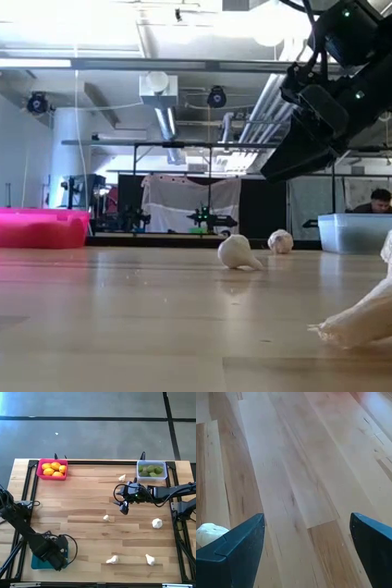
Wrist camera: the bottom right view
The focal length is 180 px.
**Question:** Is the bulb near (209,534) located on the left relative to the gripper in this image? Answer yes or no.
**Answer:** Yes

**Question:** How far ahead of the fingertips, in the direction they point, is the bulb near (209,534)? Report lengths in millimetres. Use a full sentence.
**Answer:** The forward offset of the bulb near (209,534) from the gripper's fingertips along the gripper's pointing direction is 58 mm.

